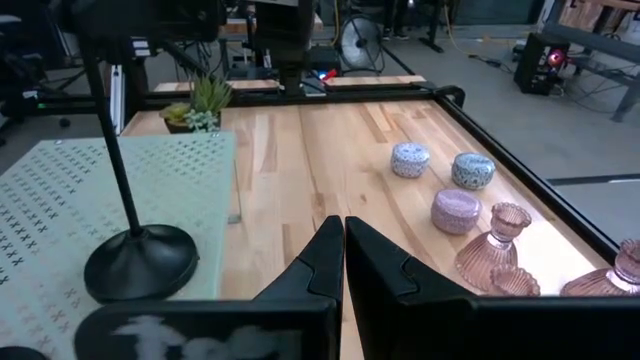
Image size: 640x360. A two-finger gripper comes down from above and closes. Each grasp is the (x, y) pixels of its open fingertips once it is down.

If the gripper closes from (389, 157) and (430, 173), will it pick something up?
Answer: Yes

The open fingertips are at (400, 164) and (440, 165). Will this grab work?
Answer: No

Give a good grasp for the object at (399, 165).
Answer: [[384, 161], [432, 170]]

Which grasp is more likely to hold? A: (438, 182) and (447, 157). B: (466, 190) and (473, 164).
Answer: B

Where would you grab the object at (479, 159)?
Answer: [[444, 169], [496, 184]]

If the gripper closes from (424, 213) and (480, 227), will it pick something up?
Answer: Yes

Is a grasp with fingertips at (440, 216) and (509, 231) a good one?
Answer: No

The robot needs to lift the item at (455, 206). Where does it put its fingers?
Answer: [[421, 211], [485, 222]]

